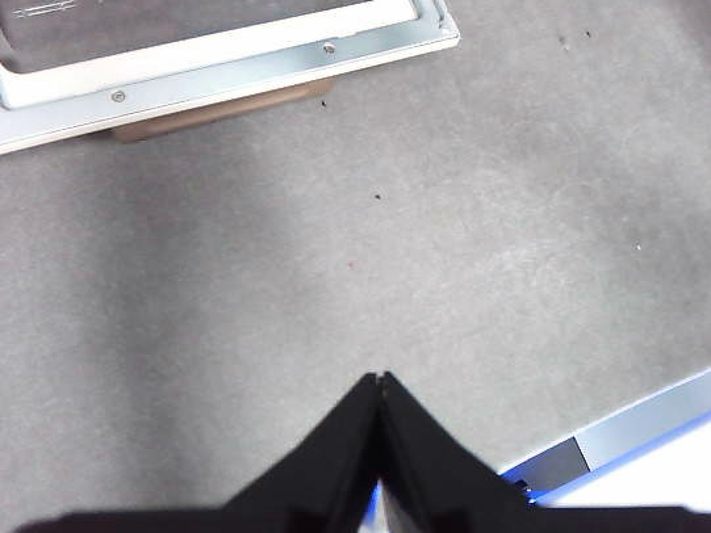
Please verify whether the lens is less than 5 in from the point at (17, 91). No.
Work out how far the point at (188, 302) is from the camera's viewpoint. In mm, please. 344 mm.
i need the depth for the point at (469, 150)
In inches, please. 15.8 in.
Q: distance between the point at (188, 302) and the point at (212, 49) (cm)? 14.4 cm.
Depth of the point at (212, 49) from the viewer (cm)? 34.3 cm.
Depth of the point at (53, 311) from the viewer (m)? 0.331 m.
